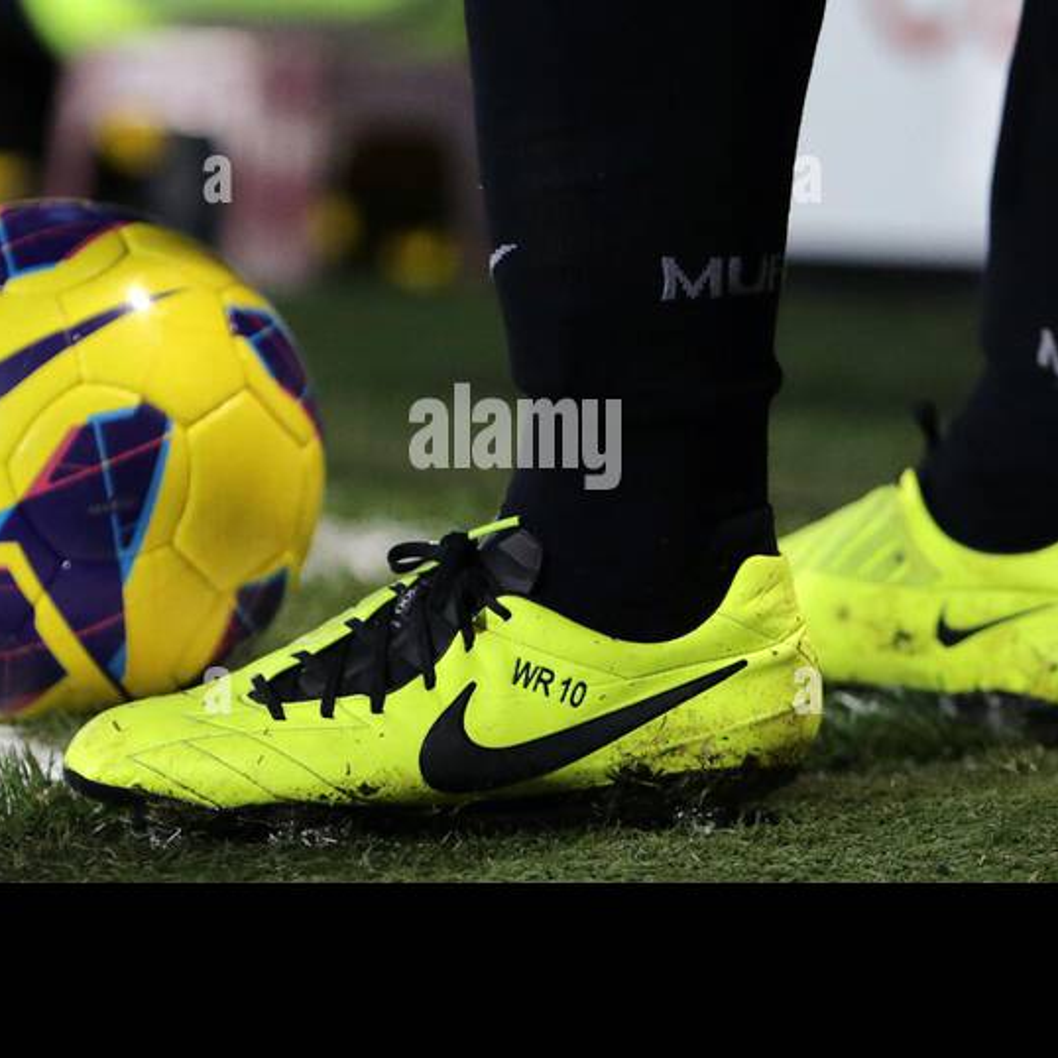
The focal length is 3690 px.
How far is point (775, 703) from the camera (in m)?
1.422
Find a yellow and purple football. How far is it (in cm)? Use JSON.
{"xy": [58, 461], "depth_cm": 154.6}
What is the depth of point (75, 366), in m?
1.552
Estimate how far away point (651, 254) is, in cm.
135.0
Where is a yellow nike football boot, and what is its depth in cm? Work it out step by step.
Pixel: (472, 699)
Endpoints: (73, 740), (815, 667)
Span in the image = sqrt((815 - 73)^2 + (740 - 667)^2) = 746 px
Real span ≈ 28.3 cm
Depth = focal length * real span / span in the image = 3690 * 28.3 / 746 = 140.0 cm
